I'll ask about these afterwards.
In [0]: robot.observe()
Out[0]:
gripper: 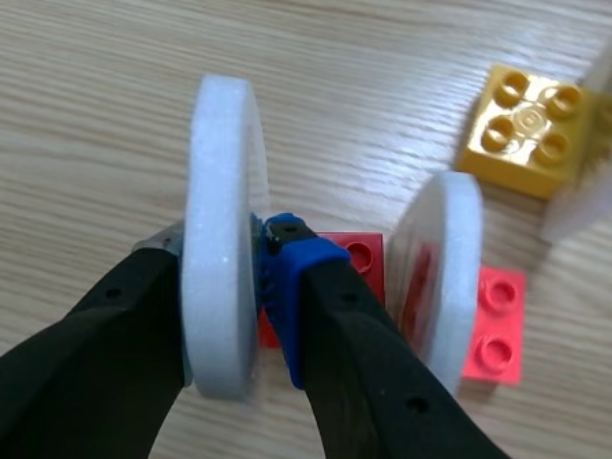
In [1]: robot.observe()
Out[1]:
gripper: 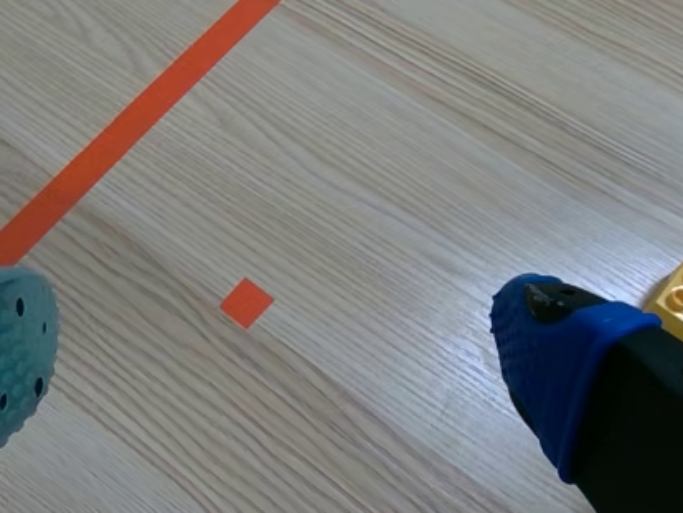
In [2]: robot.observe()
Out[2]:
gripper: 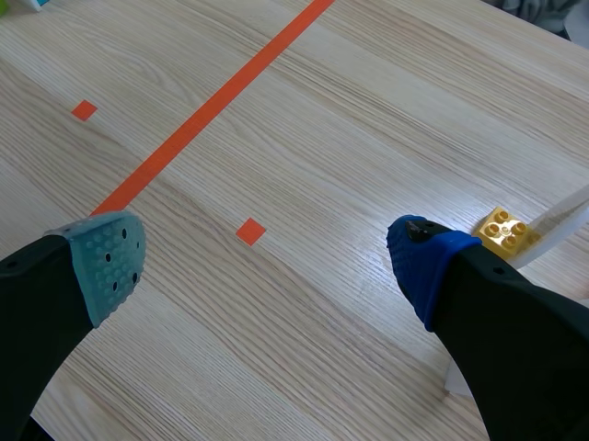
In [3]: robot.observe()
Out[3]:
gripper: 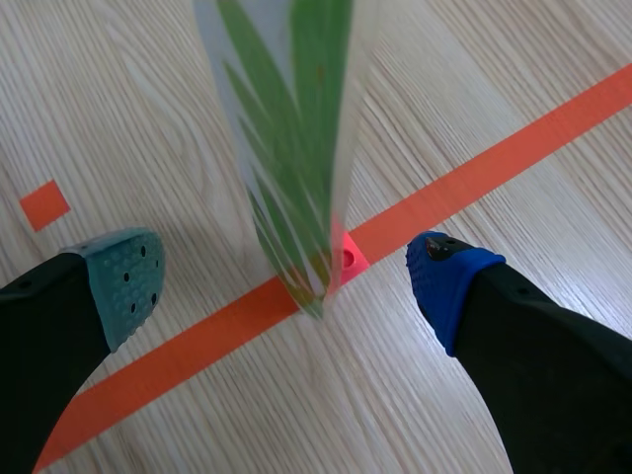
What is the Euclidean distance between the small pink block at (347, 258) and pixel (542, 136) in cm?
Approx. 12.9 cm.
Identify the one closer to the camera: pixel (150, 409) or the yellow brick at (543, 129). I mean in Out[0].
Pixel (150, 409).
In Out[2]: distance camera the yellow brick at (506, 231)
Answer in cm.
Approx. 29.7 cm.
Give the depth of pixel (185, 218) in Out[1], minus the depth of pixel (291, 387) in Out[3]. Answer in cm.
15.6 cm.
